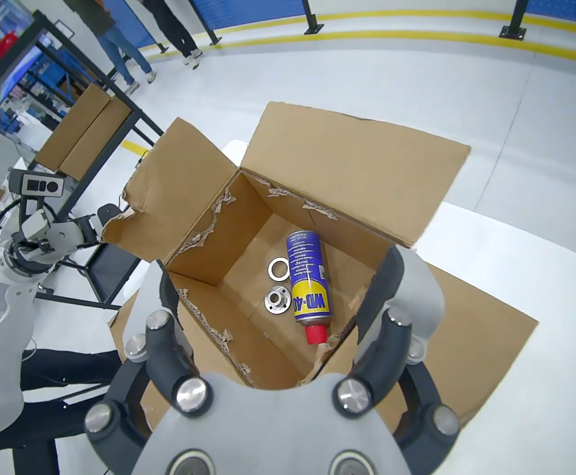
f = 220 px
pixel 283,349 further than 200 millimetres from cam Answer: yes
the camera and pixel 429,108 less than 900 millimetres apart? Answer: no
Compute the depth of pixel 258,366 in camera coordinates. Answer in a sentence. Answer: The distance from the camera to pixel 258,366 is 296 millimetres.
Check the photo: how much farther is pixel 475,278 than pixel 454,347? Answer in a sentence. Answer: Along the optical axis, pixel 475,278 is offset behind pixel 454,347 by 144 millimetres.
From pixel 429,108, how far is pixel 258,366? Answer in a sentence. Answer: The 3D distance between pixel 429,108 and pixel 258,366 comes to 1550 millimetres.
How much distance separates the camera from pixel 224,303? Answer in a sentence. Answer: From where the picture was taken, pixel 224,303 is about 431 millimetres away.
Find the real distance, not the image one, between pixel 475,278 and pixel 277,382. Answer in a sentence. Answer: Pixel 277,382 lies at a distance from pixel 475,278 of about 343 millimetres.
How far would I have to move to get from pixel 454,347 to pixel 283,349 in a straight line? Answer in a sentence. Answer: From pixel 454,347 to pixel 283,349 it is 282 millimetres.
